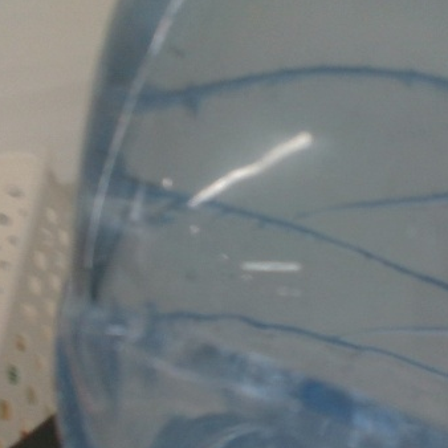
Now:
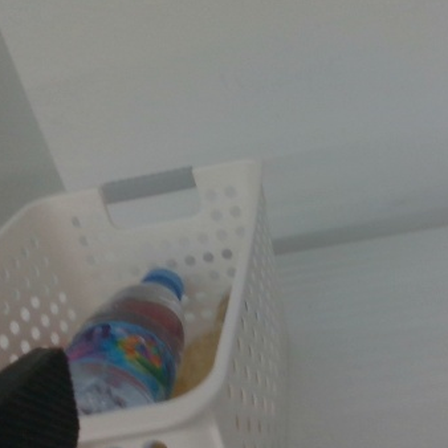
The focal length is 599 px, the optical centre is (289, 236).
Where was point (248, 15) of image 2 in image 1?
out of view
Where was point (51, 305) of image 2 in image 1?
out of view
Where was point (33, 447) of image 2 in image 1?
on the gripper
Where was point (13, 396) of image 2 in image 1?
on the gripper
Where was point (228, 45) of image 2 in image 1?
out of view
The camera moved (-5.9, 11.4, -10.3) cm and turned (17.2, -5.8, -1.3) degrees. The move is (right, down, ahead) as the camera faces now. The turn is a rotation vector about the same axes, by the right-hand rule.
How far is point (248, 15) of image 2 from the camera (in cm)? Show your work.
In image 1: out of view, so can't triangulate
Depth: about 54.0 cm
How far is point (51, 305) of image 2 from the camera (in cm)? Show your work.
In image 1: out of view, so can't triangulate
Depth: about 45.2 cm
